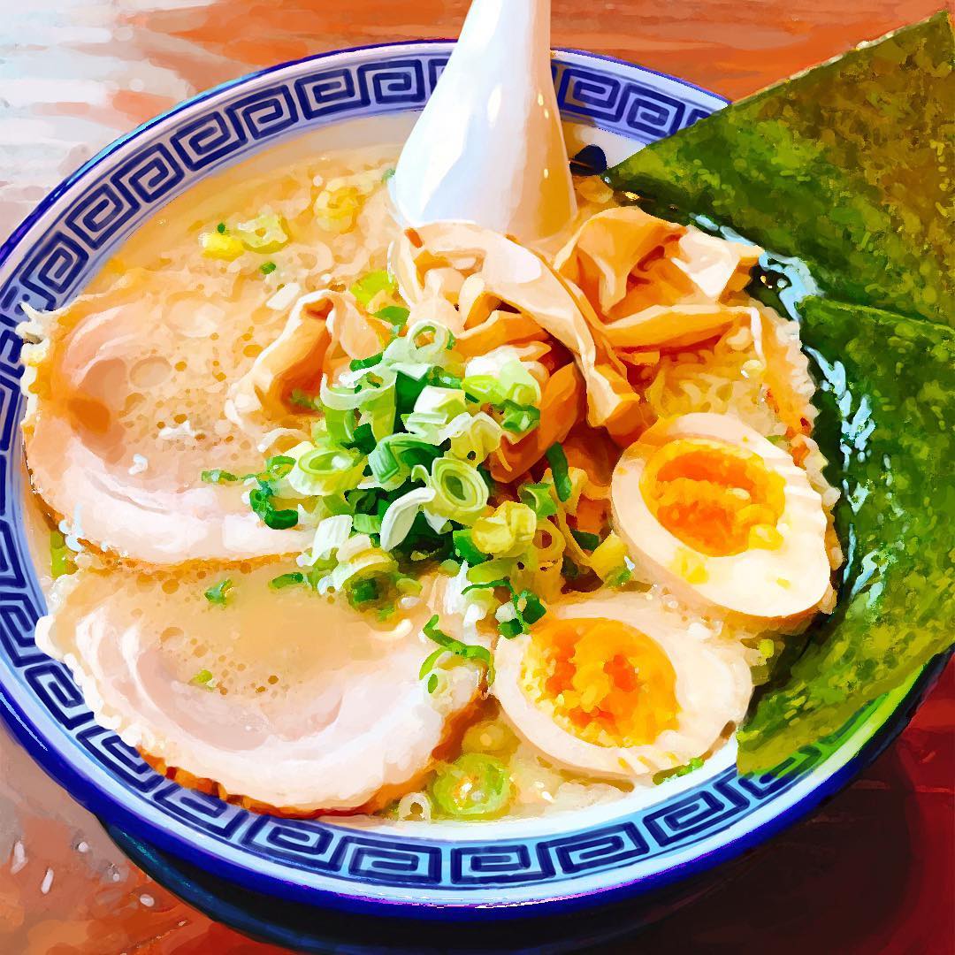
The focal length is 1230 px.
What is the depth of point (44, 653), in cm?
25.2
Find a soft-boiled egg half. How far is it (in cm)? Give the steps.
Location: (621, 687)
Edges: (497, 676), (749, 699)
Size in the image = √((749 − 497)² + (699 − 676)²) = 253 px
True size ≈ 5.3 cm
Distance = focal length × true size ÷ size in the image = 1230 × 5.3 ÷ 253 = 25.8 cm
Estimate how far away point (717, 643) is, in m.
0.266
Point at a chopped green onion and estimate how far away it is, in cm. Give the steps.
Location: (473, 787)
Edges: (431, 791), (511, 783)
Size in the image = √((511 − 431)² + (791 − 783)²) = 80 px
True size ≈ 1.6 cm
Distance = focal length × true size ÷ size in the image = 1230 × 1.6 ÷ 80 = 24.6 cm
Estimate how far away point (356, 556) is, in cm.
26.5
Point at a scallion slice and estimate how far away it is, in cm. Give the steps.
Location: (560, 470)
Edges: (553, 444), (566, 500)
Size in the image = √((566 − 553)² + (500 − 444)²) = 57 px
True size ≈ 1.3 cm
Distance = focal length × true size ÷ size in the image = 1230 × 1.3 ÷ 57 = 28.1 cm
